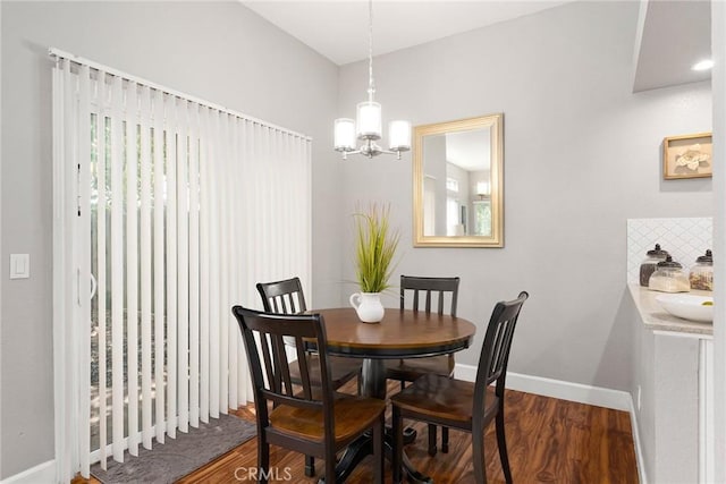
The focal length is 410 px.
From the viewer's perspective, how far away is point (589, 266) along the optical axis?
9.88 ft

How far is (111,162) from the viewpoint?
2227 mm

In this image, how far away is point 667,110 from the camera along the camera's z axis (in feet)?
8.99

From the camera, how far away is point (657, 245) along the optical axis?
2.65 metres

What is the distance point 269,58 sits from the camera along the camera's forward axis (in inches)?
134

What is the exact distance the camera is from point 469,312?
351 cm

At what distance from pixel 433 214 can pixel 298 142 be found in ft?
4.50

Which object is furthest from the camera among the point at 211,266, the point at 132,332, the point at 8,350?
the point at 211,266

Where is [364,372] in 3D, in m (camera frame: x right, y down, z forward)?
(0.01, 0.72, 2.23)

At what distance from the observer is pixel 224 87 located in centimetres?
297

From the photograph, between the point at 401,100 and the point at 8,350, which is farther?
the point at 401,100

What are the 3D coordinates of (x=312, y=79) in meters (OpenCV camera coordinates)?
(-0.48, -1.55, 3.88)

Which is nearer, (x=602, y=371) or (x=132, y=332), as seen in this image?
(x=132, y=332)

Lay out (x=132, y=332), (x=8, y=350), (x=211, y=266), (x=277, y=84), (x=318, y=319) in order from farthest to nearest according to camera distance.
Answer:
(x=277, y=84)
(x=211, y=266)
(x=132, y=332)
(x=8, y=350)
(x=318, y=319)

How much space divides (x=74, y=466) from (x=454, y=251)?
2946 mm

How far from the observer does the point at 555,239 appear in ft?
10.3

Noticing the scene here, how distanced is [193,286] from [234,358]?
65 cm

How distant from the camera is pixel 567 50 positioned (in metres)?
3.08

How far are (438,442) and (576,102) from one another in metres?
2.60

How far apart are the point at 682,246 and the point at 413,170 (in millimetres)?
2091

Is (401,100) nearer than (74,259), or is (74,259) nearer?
(74,259)

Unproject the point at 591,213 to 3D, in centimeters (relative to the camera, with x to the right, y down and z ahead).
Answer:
(169, -21, 300)

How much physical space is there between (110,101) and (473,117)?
265cm
